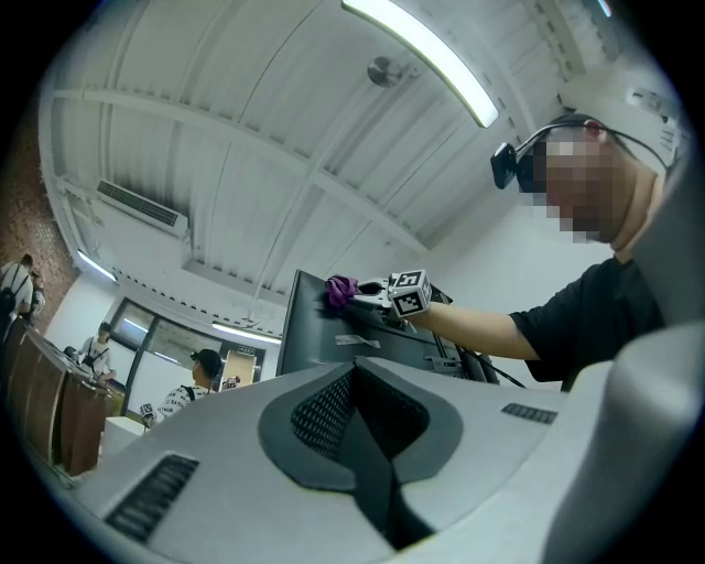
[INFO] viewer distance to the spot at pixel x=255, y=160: 3.4 feet
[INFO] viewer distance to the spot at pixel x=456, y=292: 4.2 feet
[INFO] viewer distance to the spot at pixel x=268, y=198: 4.3 feet
